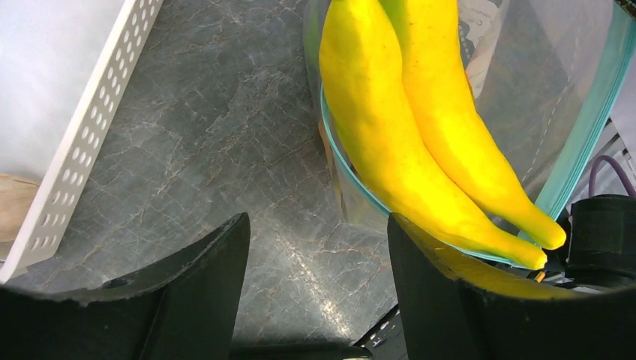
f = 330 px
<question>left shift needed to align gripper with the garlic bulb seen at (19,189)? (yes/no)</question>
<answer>yes</answer>
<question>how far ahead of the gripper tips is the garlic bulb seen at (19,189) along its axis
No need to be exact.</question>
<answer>0.05 m</answer>
